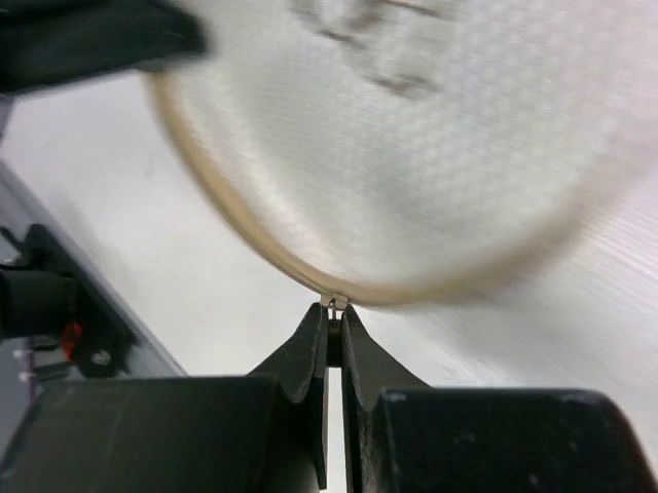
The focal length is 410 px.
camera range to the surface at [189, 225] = 13.7 inches.
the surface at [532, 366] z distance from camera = 8.8 inches.
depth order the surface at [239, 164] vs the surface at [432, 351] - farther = The surface at [432, 351].
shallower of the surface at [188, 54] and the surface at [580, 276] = The surface at [188, 54].
